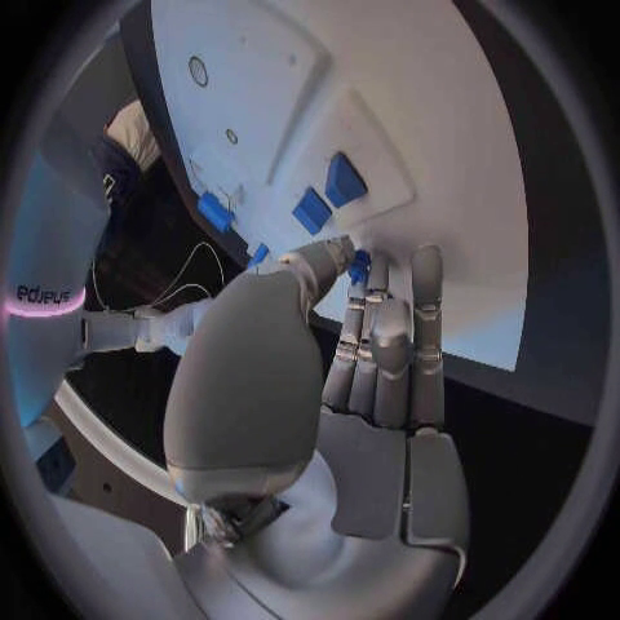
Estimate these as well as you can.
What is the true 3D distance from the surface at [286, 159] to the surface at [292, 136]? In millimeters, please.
Around 20 millimeters, point to point.
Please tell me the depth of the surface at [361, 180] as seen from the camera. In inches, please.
About 3.3 inches from the camera.
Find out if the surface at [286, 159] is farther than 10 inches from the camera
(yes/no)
no
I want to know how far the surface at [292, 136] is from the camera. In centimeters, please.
That's 9.0 centimeters.
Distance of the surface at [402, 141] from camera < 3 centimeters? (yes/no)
no
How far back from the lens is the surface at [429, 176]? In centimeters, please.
Maybe 6.3 centimeters.
